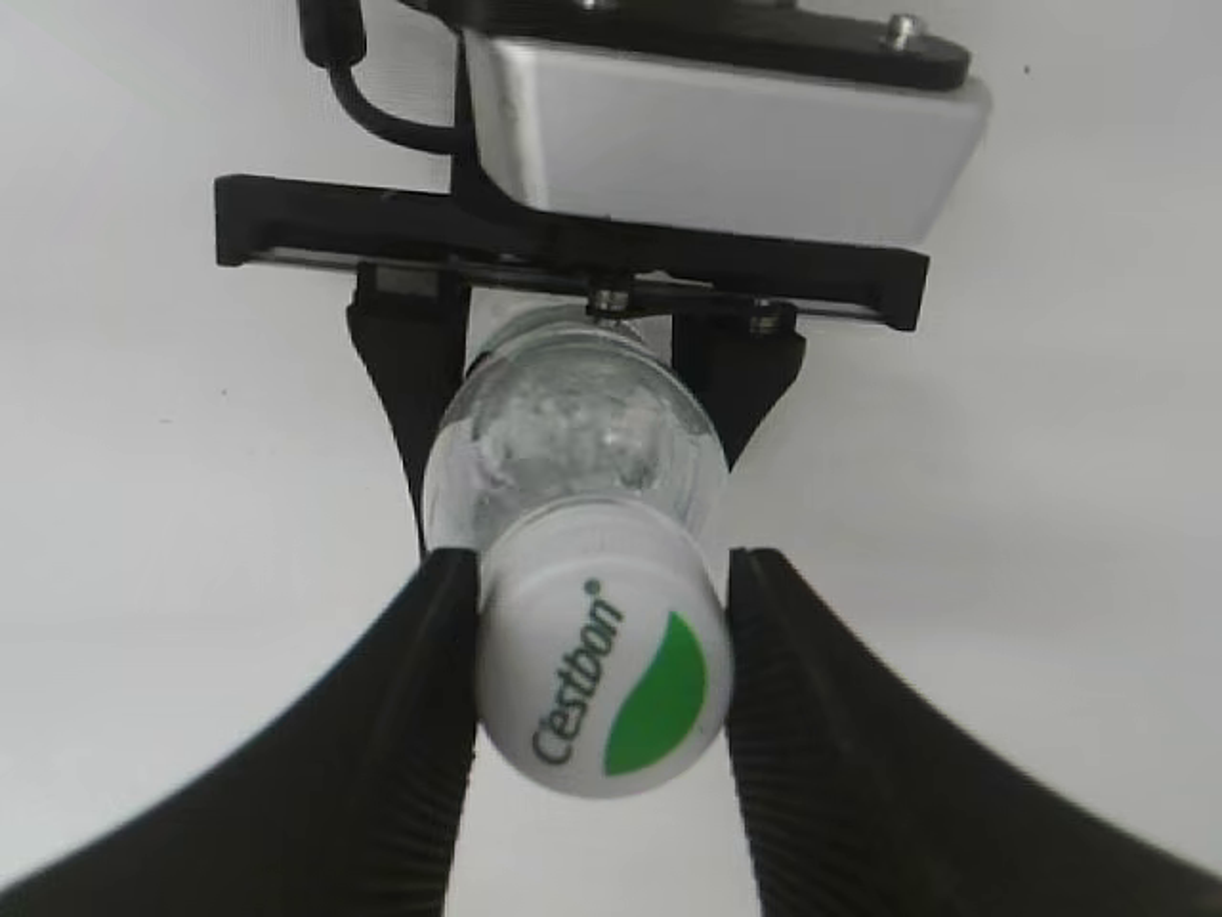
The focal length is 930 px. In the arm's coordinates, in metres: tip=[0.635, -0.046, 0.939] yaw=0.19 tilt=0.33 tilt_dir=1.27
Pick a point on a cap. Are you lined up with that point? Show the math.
Cap: pixel (608, 663)
Spot straight below the gripper: (606, 620)
Gap right in the image ≈ -0.004 m
Gap up in the image ≈ 0.004 m
Image right, in the arm's axes = (cos(yaw), sin(yaw)) = (cos(0.19), sin(0.19)) = (0.982, 0.189)
Image up, in the arm's axes = (-sin(yaw), cos(yaw)) = (-0.189, 0.982)
Move = gap right * image right + gap up * image up = -0.004 * (0.982, 0.189) + 0.004 * (-0.189, 0.982) = (-0.005, 0.003) m
New position = tip + move = (0.635, -0.046) + (-0.005, 0.003) = (0.630, -0.043) m
Length of the move = sqrt((-0.005)^2 + 0.003^2) = 0.006 m
Lined up (within 0.02 m)? 0.006 < 0.02, so yes
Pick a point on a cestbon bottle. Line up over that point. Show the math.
Cestbon bottle: pixel (575, 438)
Spot straight below the gripper: (606, 620)
Gap right in the image ≈ 0.001 m
Gap up in the image ≈ 0.018 m
Image right, in the arm's axes = (cos(yaw), sin(yaw)) = (cos(0.19), sin(0.19)) = (0.982, 0.189)
Image up, in the arm's axes = (-sin(yaw), cos(yaw)) = (-0.189, 0.982)
Move = gap right * image right + gap up * image up = 0.001 * (0.982, 0.189) + 0.018 * (-0.189, 0.982) = (-0.002, 0.018) m
New position = tip + move = (0.635, -0.046) + (-0.002, 0.018) = (0.633, -0.028) m
Length of the move = sqrt((-0.002)^2 + 0.018^2) = 0.018 m
Already lined up (within 0.02 m)? 0.018 < 0.02, so yes
